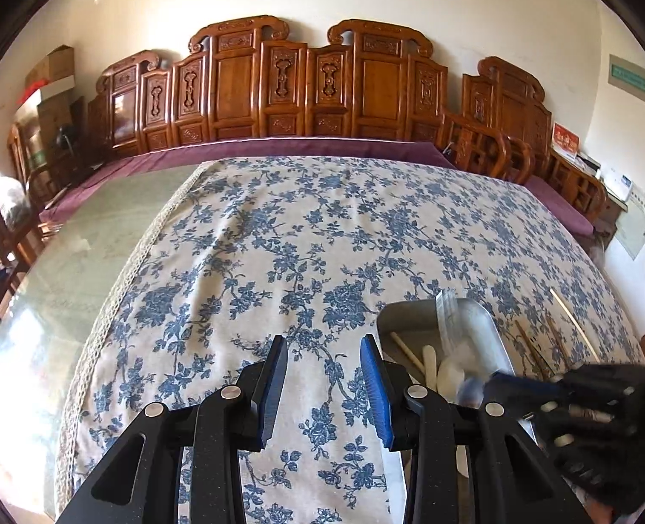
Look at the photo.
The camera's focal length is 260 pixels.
How far back from the lens is pixel x=158, y=394 in m? Number only.
Answer: 0.196
Find the distance between pixel x=458, y=224 and the camera. I need it in m. Number only.
Answer: 0.430
How much greater is the camera distance to pixel x=462, y=136 than to pixel x=478, y=221 in m? Number only.
Answer: 0.479
Depth estimate for pixel x=377, y=205, please. I need it in m. Number only.
Answer: 0.458
Estimate depth: pixel x=336, y=423. I need it in m. Number only.
Answer: 0.193
How far off is pixel x=190, y=248 from whoever took this picture in m? Number only.
Answer: 0.353
